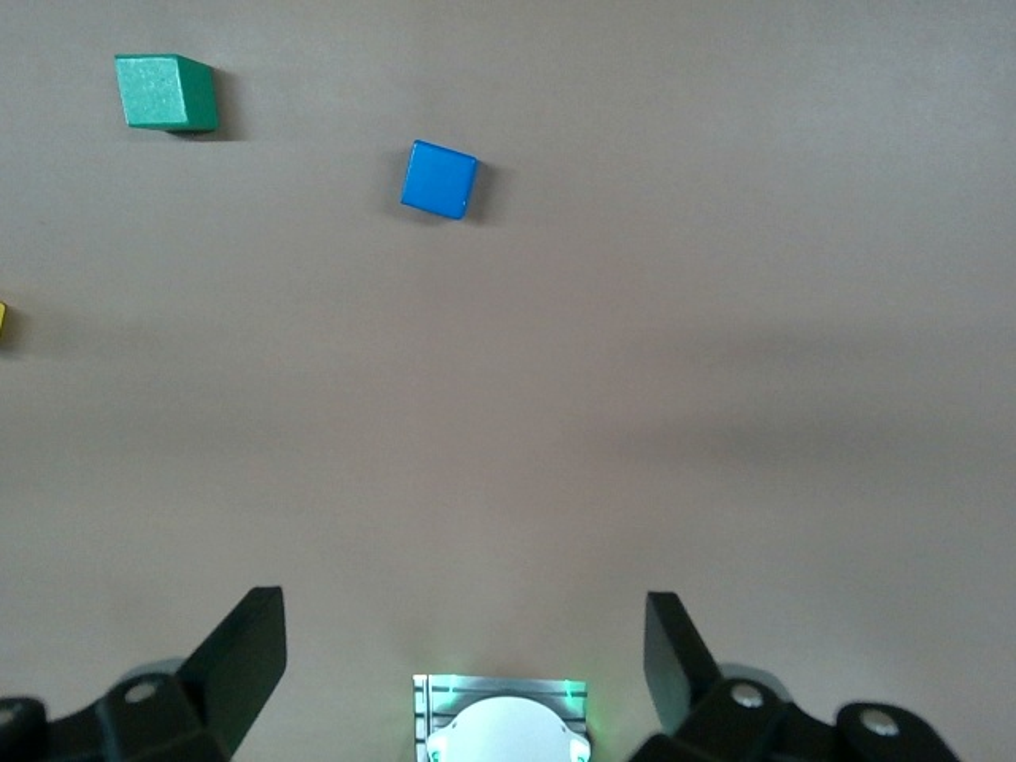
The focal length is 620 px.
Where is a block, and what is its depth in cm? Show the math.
Location: (167, 91)
Opposite edges: (166, 54), (166, 130)
Size in pixels = 130 - 54 = 76 px
Physical size ~ 5.3 cm
Distance from the camera = focal length * physical size / size in pixels = 620 * 5.3 / 76 = 43.2 cm
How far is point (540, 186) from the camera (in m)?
0.523
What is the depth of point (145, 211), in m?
0.537
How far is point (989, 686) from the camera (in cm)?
67.4
